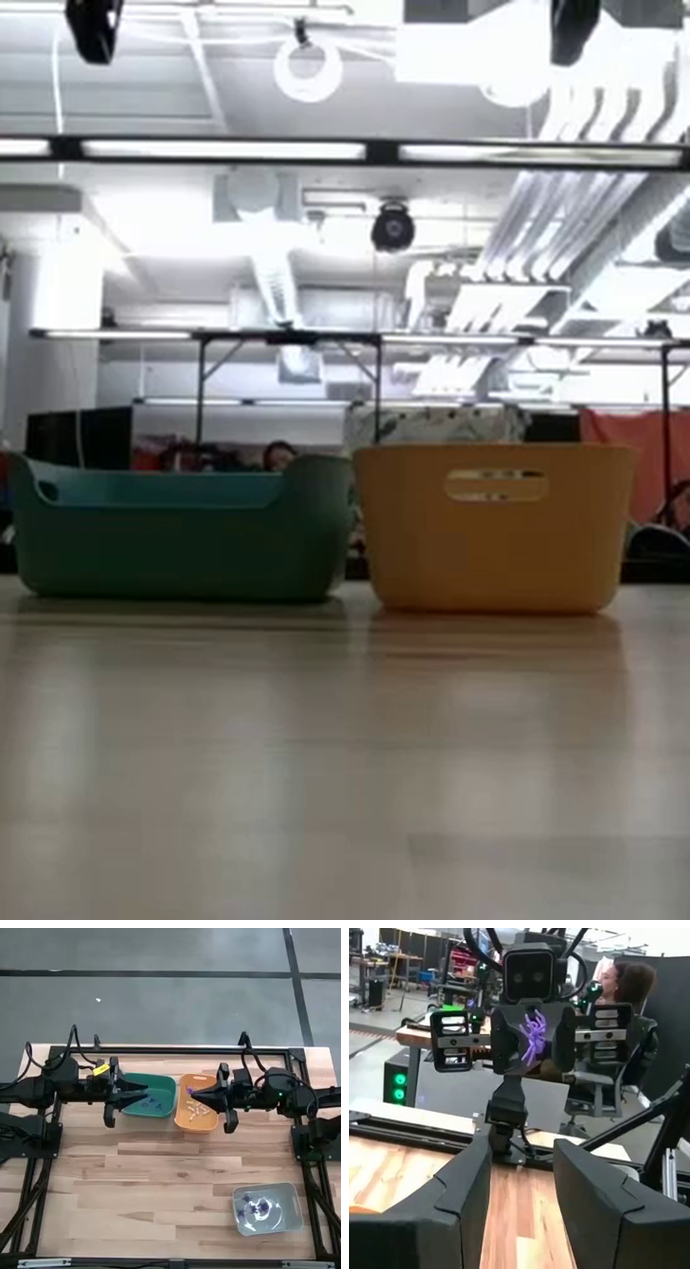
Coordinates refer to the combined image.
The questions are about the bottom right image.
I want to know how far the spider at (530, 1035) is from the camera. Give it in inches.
That's 9.0 inches.
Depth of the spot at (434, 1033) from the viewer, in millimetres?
It's 283 millimetres away.
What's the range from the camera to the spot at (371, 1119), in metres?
It's about 0.715 metres away.
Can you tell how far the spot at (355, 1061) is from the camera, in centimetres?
I'd estimate 336.4 centimetres.
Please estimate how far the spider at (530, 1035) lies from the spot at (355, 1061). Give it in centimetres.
approx 367.3 centimetres
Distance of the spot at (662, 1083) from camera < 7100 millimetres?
yes
